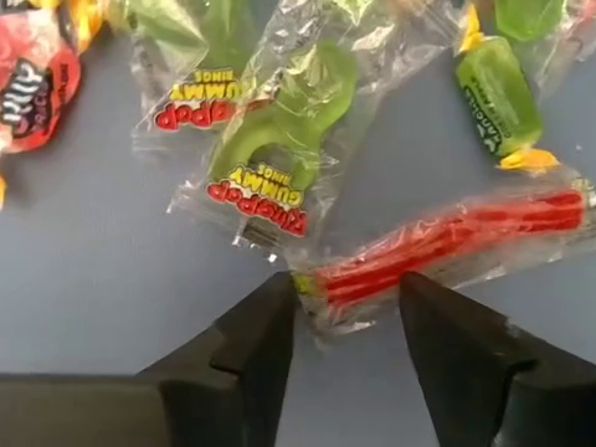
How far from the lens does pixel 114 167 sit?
10.0cm

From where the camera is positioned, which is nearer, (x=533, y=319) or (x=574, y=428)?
(x=574, y=428)

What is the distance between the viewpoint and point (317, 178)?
105mm

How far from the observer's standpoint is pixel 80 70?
0.098m

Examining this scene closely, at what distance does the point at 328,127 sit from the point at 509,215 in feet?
0.192

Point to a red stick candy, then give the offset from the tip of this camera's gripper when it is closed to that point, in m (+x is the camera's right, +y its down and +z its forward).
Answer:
[456,242], offset (0.031, -0.015, 0.003)

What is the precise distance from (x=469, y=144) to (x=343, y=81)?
1.64 inches

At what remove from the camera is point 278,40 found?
99 mm

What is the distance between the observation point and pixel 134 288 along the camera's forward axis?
0.101 metres

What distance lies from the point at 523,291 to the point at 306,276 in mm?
66

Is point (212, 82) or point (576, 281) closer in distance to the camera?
point (212, 82)

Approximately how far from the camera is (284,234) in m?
0.104

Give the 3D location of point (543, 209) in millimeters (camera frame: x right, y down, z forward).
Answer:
(72, -4, 115)

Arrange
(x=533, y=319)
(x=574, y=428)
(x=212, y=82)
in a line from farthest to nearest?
(x=533, y=319)
(x=212, y=82)
(x=574, y=428)

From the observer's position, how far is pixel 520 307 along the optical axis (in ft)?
0.380

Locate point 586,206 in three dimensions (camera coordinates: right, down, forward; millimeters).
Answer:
(88, -5, 118)

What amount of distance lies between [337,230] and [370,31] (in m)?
0.052

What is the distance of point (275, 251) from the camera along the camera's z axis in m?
0.105
